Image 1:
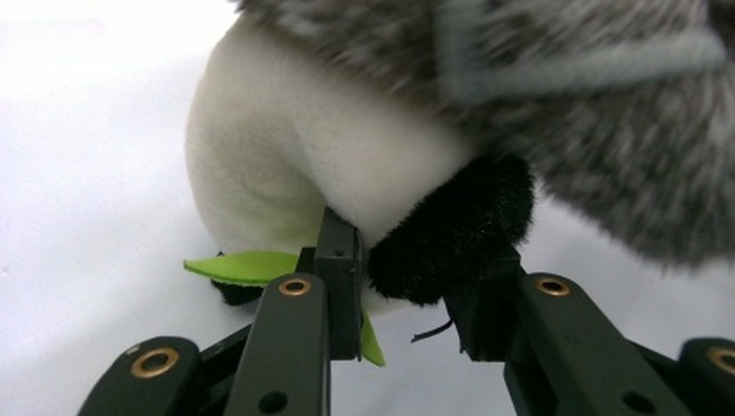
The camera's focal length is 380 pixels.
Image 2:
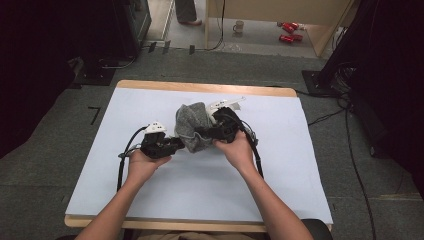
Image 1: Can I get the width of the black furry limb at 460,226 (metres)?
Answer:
0.019 m
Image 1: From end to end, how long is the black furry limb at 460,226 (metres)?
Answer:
0.040 m
